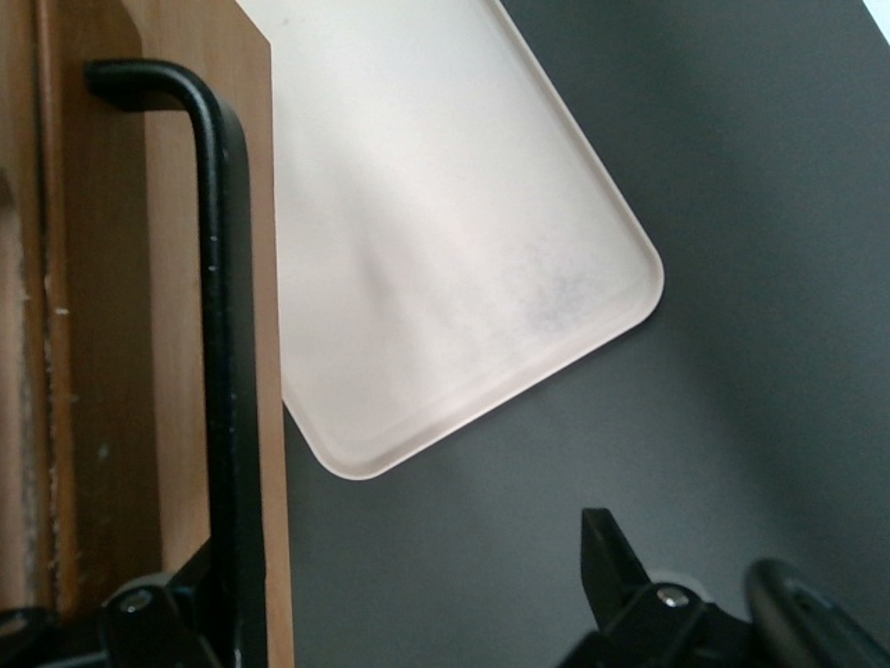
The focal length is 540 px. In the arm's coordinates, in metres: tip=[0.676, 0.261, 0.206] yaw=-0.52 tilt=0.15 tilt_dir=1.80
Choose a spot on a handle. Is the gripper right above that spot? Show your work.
Handle: at (131, 84)
Spot straight below the gripper: (473, 406)
Gap right in the image ≈ -0.059 m
Gap up in the image ≈ 0.114 m
Image right, in the arm's axes = (cos(yaw), sin(yaw)) = (cos(-0.52), sin(-0.52)) = (0.868, -0.497)
Image up, in the arm's axes = (-sin(yaw), cos(yaw)) = (0.497, 0.868)
Move = gap right · image right + gap up · image up = -0.059 · (0.868, -0.497) + 0.114 · (0.497, 0.868) = (0.005, 0.128) m
Goal = tip + move = (0.676, 0.261) + (0.005, 0.128) = (0.681, 0.389) m
Length of the move = √(0.005² + 0.128²) = 0.128 m
Lined up (within 0.02 m)? 0.128 ≥ 0.02, so no
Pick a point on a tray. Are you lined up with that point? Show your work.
Tray: at (465, 251)
Spot straight below the gripper: (473, 406)
Gap right in the image ≈ -0.003 m
Gap up in the image ≈ 0.106 m
Image right, in the arm's axes = (cos(yaw), sin(yaw)) = (cos(-0.52), sin(-0.52)) = (0.868, -0.497)
Image up, in the arm's axes = (-sin(yaw), cos(yaw)) = (0.497, 0.868)
Move = gap right · image right + gap up · image up = -0.003 · (0.868, -0.497) + 0.106 · (0.497, 0.868) = (0.050, 0.093) m
Goal = tip + move = (0.676, 0.261) + (0.050, 0.093) = (0.726, 0.354) m
Length of the move = √(0.050² + 0.093²) = 0.106 m
Lined up (within 0.02 m)? 0.106 ≥ 0.02, so no
